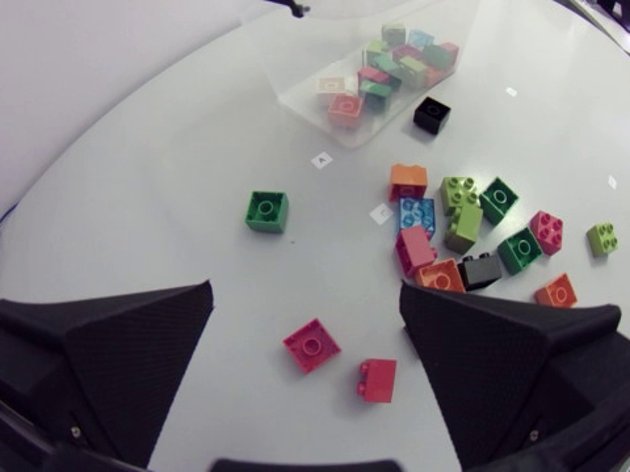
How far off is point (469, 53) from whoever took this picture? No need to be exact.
about 35 cm
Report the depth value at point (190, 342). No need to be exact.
about 8 cm
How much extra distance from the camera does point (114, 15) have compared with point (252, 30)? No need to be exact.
about 6 cm
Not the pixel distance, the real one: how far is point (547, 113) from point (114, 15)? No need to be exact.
about 67 cm
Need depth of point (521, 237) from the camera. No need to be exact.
about 23 cm
